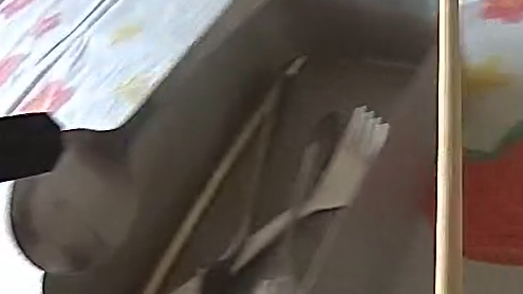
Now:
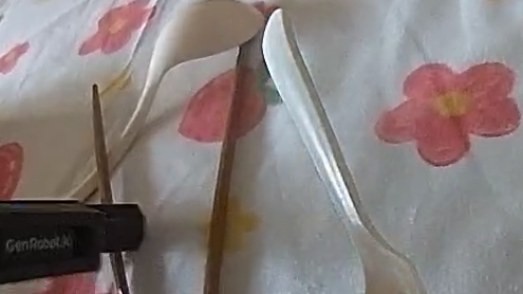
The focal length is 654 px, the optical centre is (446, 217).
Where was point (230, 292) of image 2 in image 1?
out of view
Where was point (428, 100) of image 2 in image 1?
out of view
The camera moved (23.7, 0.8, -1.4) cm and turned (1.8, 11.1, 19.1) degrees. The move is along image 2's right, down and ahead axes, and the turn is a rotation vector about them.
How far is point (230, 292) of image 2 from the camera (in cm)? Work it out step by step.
Match in image 1: out of view, so can't triangulate
Depth ~ 22.1 cm
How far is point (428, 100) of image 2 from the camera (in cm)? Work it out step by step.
Match in image 1: out of view, so can't triangulate
Depth ~ 25.5 cm
